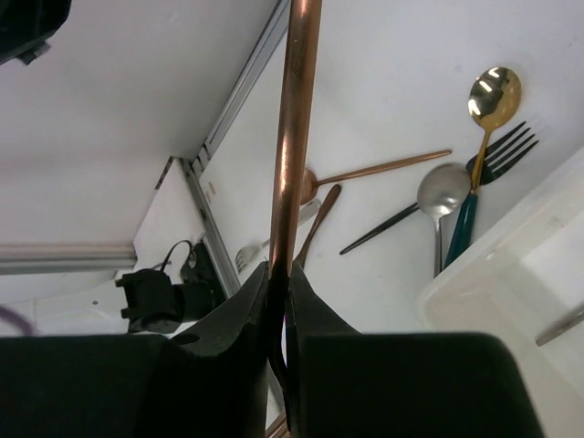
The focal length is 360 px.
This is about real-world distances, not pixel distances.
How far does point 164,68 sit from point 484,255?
0.572 meters

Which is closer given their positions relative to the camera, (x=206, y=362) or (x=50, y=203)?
(x=206, y=362)

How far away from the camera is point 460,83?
320 millimetres

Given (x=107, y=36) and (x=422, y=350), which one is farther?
(x=107, y=36)

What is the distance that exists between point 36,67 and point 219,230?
350 millimetres

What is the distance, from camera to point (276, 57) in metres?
0.510

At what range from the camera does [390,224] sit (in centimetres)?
36.2

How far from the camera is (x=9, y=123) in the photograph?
54.4 centimetres

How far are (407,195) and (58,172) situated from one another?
2.009 feet

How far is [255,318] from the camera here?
8.7cm

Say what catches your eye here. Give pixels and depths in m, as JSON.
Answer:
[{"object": "copper fork", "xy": [294, 137], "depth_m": 0.111}]

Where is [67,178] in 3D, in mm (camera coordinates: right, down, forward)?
(-420, -80, 662)

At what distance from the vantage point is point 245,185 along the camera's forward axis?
1.810 ft

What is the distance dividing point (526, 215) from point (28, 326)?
50.8 centimetres

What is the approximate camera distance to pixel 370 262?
14.98 inches

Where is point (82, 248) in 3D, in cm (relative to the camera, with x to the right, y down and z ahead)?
(-47.6, 6.1, 80.6)

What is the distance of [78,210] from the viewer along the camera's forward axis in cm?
73.0

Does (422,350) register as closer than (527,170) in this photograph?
Yes
